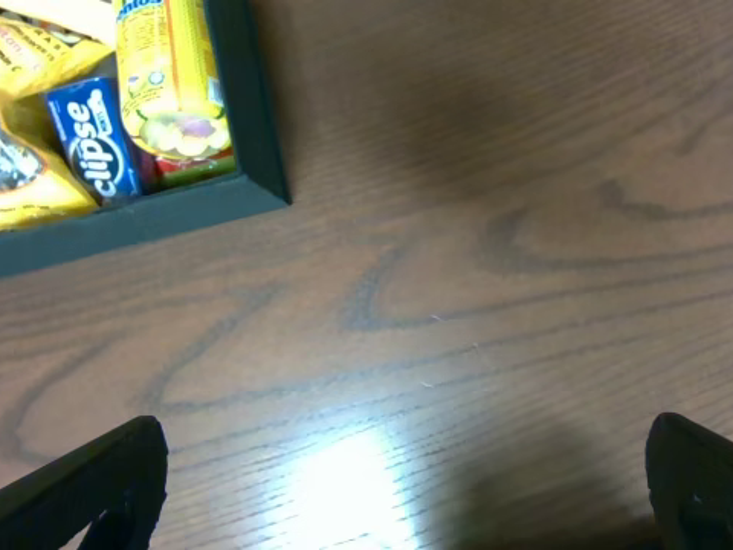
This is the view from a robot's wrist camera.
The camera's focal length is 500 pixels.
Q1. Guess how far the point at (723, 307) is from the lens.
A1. ~28.0 cm

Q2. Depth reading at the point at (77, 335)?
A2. ~32.8 cm

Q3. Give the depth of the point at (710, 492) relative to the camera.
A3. ~7.0 cm

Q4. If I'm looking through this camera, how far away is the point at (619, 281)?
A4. ~28.8 cm

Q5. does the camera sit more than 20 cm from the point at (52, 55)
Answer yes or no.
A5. yes

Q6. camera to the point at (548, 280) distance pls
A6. ~29.3 cm

